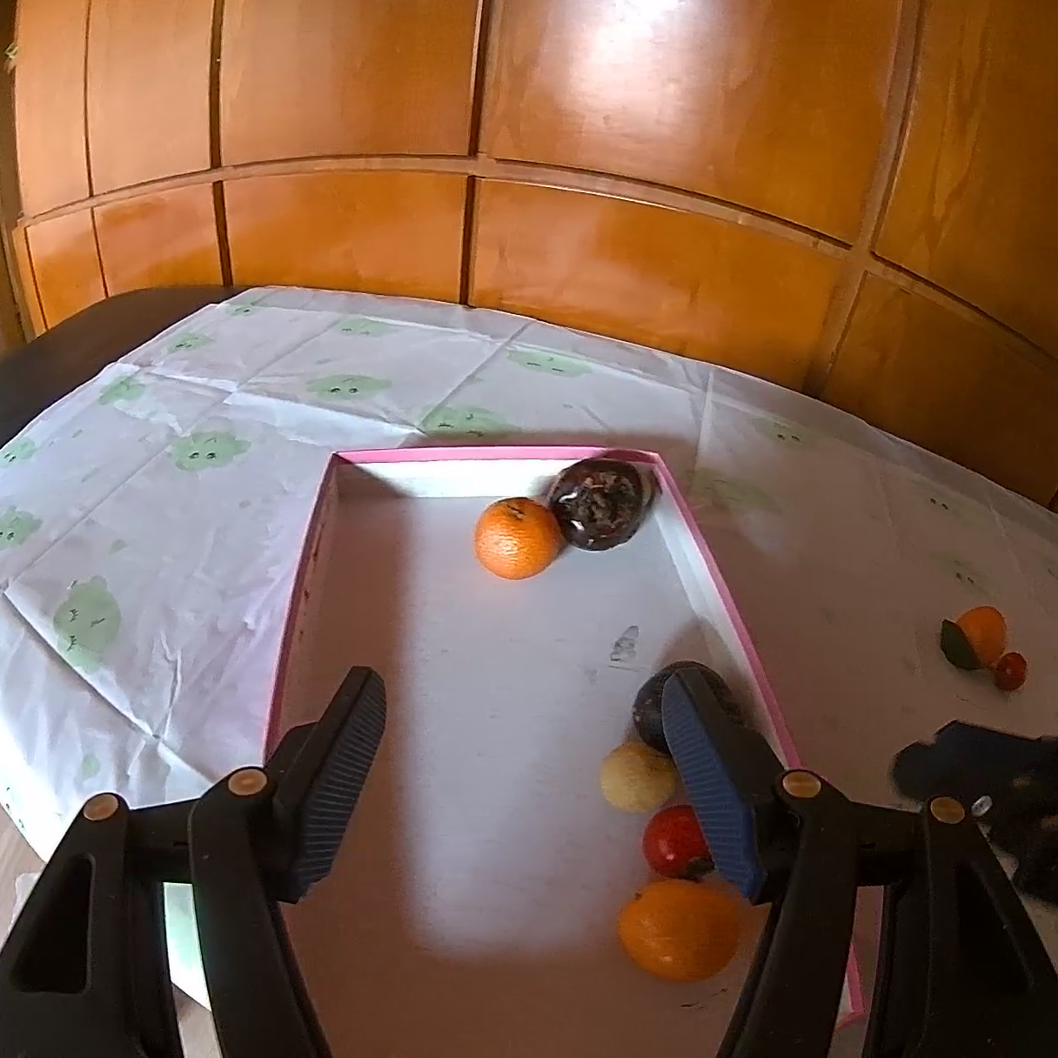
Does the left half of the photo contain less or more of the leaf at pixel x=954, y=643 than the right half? Less.
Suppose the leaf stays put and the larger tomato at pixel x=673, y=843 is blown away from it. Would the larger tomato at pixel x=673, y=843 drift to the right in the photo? No.
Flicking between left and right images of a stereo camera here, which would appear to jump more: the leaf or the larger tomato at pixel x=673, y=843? The larger tomato.
